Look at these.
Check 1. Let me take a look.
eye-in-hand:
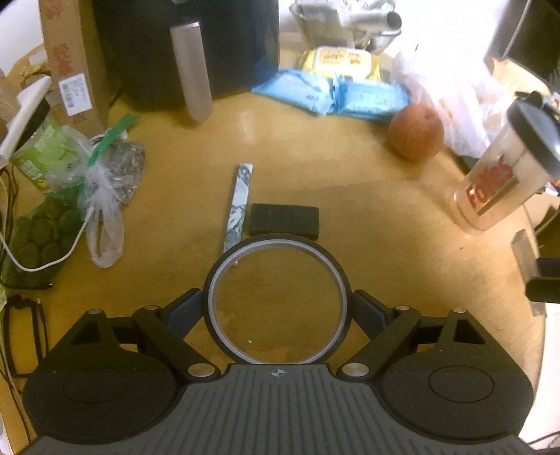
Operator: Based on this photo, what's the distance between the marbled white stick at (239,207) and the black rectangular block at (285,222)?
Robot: approx. 51 mm
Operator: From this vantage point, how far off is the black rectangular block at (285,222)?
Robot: approx. 252 mm
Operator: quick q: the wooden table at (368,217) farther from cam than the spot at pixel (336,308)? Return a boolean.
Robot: true
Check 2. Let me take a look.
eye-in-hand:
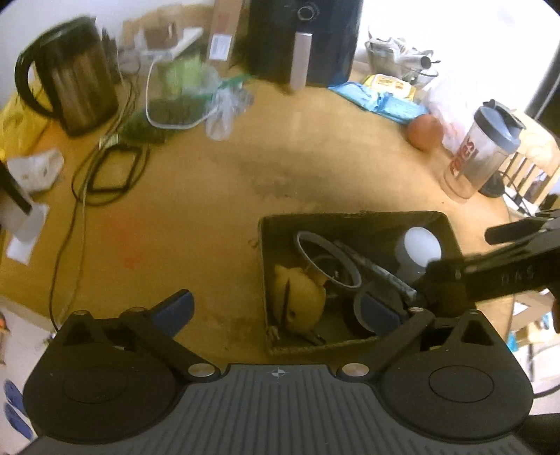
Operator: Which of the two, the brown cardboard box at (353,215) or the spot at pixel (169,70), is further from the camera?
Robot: the spot at pixel (169,70)
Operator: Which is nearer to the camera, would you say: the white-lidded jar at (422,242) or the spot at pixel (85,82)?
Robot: the white-lidded jar at (422,242)
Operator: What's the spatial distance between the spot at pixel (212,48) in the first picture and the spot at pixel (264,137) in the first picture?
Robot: approx. 145 mm
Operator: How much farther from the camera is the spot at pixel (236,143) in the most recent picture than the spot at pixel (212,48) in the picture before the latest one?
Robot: 151 mm
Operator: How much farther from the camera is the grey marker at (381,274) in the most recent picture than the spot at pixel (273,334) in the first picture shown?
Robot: 36 mm
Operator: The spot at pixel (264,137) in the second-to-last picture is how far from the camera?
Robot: approx. 321 mm
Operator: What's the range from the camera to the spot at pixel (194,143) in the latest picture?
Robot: approx. 414 mm
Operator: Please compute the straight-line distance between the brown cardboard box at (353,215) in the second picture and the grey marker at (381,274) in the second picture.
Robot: approx. 70 mm
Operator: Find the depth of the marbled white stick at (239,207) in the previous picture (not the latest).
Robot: approx. 264 mm
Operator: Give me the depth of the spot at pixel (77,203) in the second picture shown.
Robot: approx. 337 mm
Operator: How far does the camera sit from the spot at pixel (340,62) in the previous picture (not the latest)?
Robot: approx. 352 mm
